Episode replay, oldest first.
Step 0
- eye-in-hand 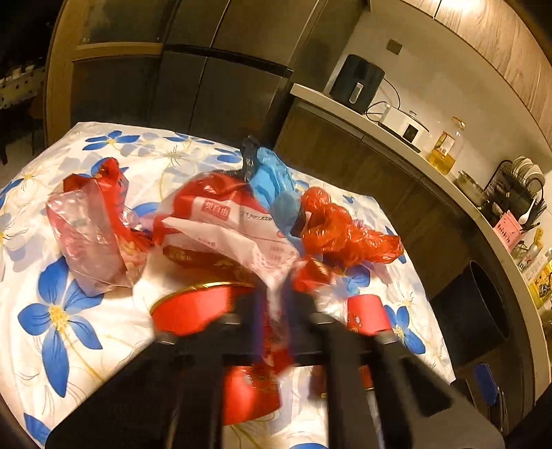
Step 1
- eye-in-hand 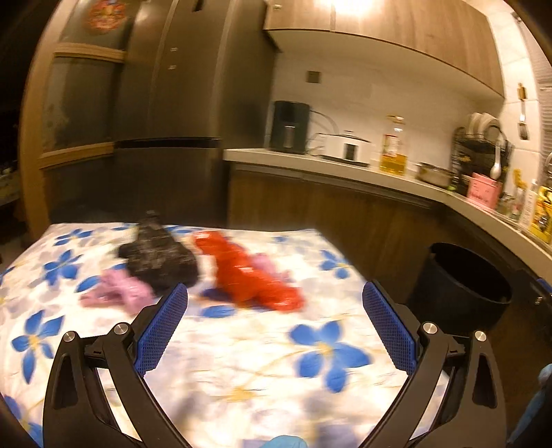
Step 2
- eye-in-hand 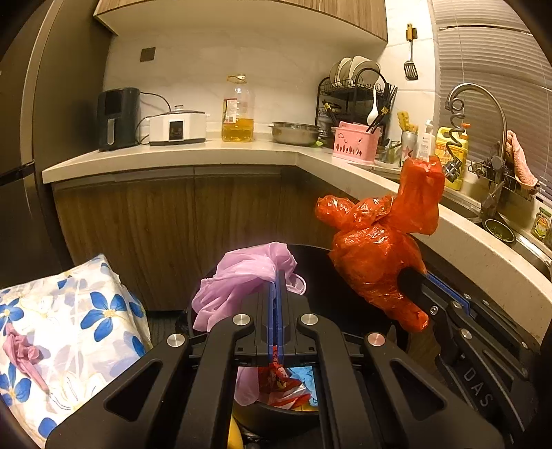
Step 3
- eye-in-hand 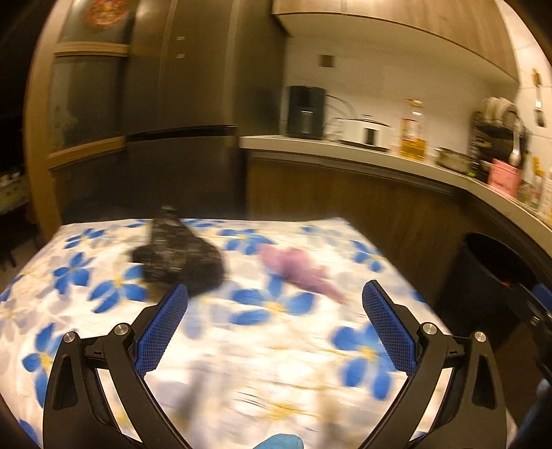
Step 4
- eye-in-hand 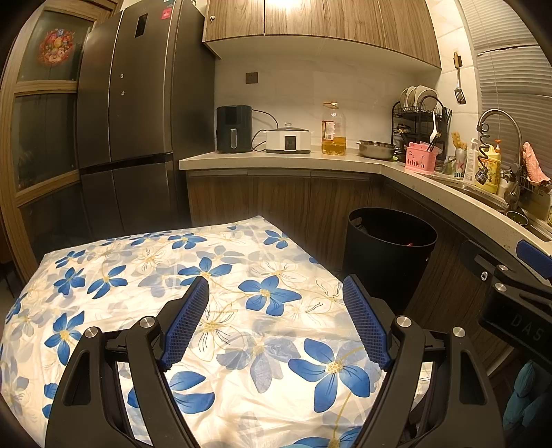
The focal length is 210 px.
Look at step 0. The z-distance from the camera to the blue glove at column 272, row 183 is 192 mm.
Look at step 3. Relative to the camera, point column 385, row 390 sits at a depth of 134 mm.
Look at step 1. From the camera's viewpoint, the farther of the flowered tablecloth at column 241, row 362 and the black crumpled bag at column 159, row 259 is the black crumpled bag.
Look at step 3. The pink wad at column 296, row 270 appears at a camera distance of 301 mm.
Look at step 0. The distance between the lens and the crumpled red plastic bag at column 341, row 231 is 192 mm.
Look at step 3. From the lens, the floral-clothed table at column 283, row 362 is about 167 mm away.
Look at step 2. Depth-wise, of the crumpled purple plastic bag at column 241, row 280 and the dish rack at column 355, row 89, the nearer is the crumpled purple plastic bag.
